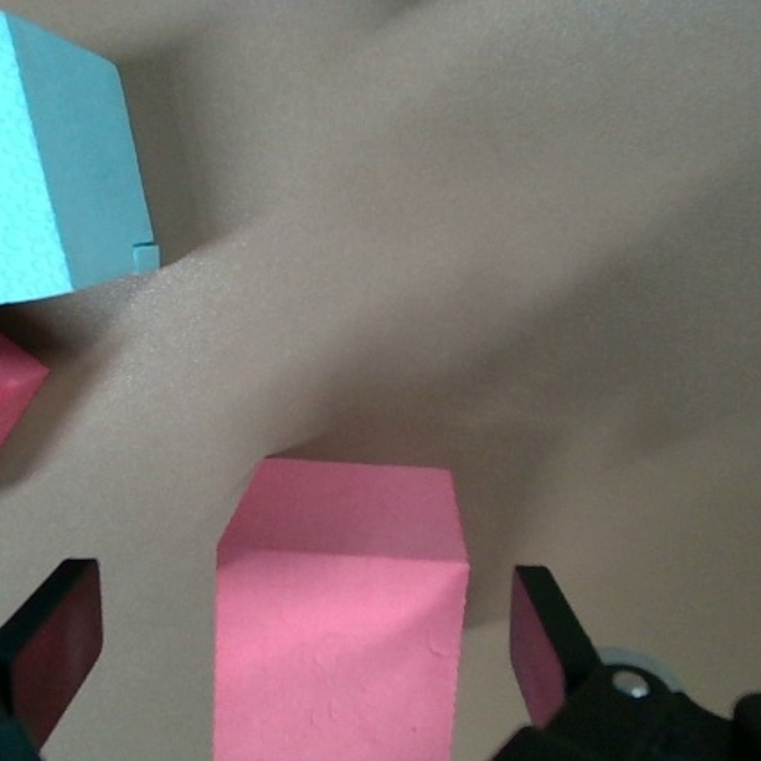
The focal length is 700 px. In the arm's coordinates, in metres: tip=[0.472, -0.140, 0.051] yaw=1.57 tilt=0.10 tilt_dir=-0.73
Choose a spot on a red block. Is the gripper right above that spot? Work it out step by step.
Red block: pixel (342, 610)
Spot straight below the gripper: (307, 599)
Offset right in the image ≈ 0.009 m
Offset up in the image ≈ -0.003 m
Image right, in the arm's axes = (cos(yaw), sin(yaw)) = (cos(1.57), sin(1.57)) = (0.001, 1.000)
Image up, in the arm's axes = (-sin(yaw), cos(yaw)) = (-1.000, 0.001)
Move = offset right × image right + offset up × image up = 0.009 × (0.001, 1.000) + (-0.003) × (-1.000, 0.001) = (0.003, 0.009) m
Goal = tip + move = (0.472, -0.140) + (0.003, 0.009) = (0.475, -0.131) m
Length of the move = √(0.003² + 0.009²) = 0.009 m
Lined up (within 0.02 m)? 0.009 < 0.02, so yes
